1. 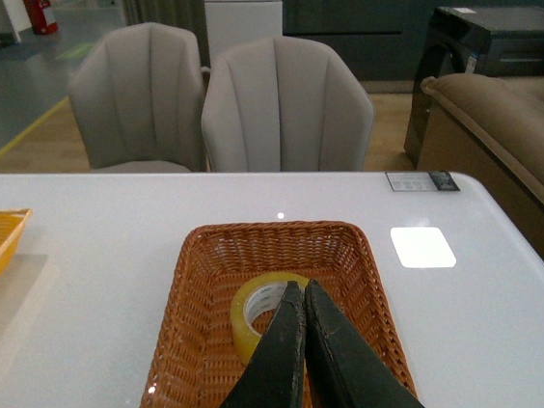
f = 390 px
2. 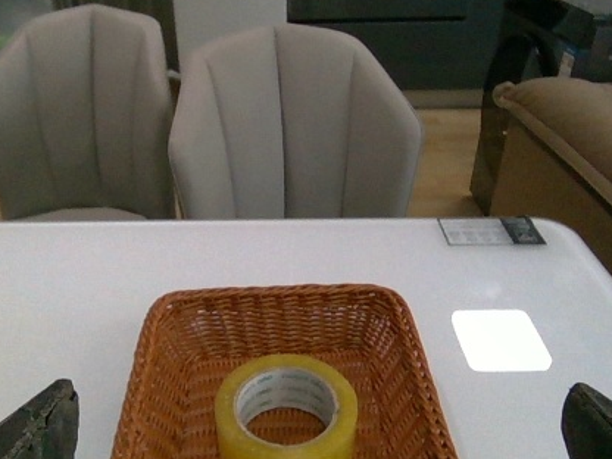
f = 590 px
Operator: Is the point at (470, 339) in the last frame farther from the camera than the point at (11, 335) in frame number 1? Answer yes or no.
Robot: Yes.
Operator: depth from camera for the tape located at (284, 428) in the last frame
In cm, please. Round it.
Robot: 49
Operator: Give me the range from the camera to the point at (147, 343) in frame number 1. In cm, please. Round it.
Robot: 46
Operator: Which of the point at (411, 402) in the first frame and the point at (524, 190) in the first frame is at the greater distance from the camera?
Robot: point at (524, 190) in the first frame
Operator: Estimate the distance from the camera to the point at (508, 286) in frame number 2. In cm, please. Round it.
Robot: 73
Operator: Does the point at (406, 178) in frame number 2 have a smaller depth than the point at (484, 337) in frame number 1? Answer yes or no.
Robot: No.
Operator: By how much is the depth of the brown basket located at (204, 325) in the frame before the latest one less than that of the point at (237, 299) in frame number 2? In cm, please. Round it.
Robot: 11
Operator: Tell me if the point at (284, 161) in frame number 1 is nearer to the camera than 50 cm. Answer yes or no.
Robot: No.
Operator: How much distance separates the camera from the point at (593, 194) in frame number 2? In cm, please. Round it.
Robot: 128
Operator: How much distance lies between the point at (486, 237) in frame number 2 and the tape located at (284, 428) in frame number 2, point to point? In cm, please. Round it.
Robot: 45
